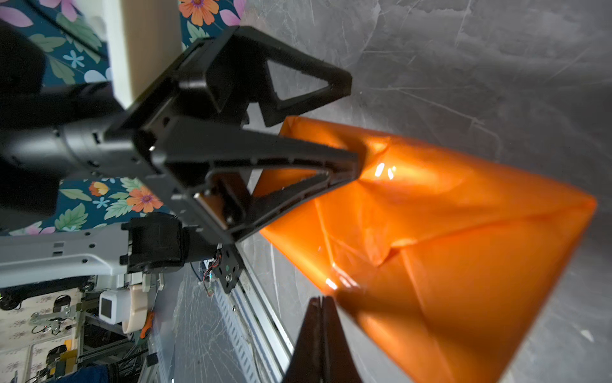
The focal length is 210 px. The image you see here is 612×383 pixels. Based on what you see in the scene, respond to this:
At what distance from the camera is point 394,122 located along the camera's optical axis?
228 millimetres

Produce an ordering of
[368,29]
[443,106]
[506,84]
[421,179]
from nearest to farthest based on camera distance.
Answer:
1. [421,179]
2. [506,84]
3. [443,106]
4. [368,29]

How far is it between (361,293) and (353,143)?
63mm

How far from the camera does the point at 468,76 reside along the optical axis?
0.187 metres

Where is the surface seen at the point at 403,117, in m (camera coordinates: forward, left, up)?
(0.222, -0.085, 0.065)

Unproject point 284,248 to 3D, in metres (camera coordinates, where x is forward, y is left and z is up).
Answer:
(0.116, 0.020, -0.032)

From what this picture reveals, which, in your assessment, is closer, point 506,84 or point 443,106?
point 506,84

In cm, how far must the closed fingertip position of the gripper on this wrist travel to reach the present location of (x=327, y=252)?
2.2

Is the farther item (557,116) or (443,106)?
(443,106)

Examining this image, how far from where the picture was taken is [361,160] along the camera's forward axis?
0.102 metres

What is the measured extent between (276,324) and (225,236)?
267mm

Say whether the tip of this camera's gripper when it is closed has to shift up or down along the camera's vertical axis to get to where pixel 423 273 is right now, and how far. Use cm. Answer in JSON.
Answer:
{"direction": "up", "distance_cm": 2.2}

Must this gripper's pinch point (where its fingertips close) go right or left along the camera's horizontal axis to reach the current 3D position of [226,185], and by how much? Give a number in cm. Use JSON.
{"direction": "left", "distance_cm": 4.1}

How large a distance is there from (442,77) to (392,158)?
0.162 m

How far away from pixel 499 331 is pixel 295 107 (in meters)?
0.159

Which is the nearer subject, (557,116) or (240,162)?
(240,162)

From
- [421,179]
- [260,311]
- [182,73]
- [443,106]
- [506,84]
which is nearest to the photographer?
[421,179]

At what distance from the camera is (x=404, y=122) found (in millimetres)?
221

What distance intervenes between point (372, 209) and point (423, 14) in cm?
22.9

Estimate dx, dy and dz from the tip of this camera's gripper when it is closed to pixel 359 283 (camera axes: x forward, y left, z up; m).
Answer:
(-0.006, -0.017, 0.012)

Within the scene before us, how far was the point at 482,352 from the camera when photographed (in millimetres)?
62

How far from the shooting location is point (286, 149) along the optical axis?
0.088 m

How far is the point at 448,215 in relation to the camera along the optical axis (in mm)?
71

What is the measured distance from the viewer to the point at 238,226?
11.0 cm

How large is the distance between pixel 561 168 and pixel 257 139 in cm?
20.0

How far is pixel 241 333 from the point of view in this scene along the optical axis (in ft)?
1.214

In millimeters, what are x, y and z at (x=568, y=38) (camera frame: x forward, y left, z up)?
(150, -174, 97)
